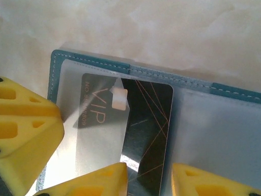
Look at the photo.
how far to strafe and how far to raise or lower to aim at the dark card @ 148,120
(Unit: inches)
left 0.0 inches, up 0.7 inches

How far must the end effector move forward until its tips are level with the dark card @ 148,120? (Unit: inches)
0.6 inches

